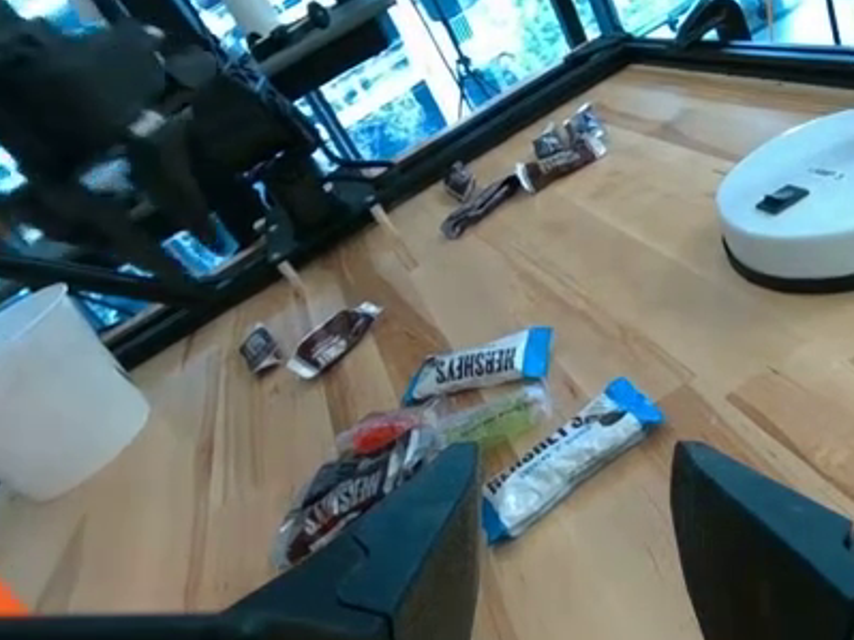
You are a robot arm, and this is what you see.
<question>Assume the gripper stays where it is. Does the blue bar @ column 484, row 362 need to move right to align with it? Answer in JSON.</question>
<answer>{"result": true}</answer>
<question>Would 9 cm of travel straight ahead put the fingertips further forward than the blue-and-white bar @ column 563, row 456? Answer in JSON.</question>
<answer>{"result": false}</answer>
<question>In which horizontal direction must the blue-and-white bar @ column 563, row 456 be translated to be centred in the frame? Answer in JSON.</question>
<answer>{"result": "left"}</answer>
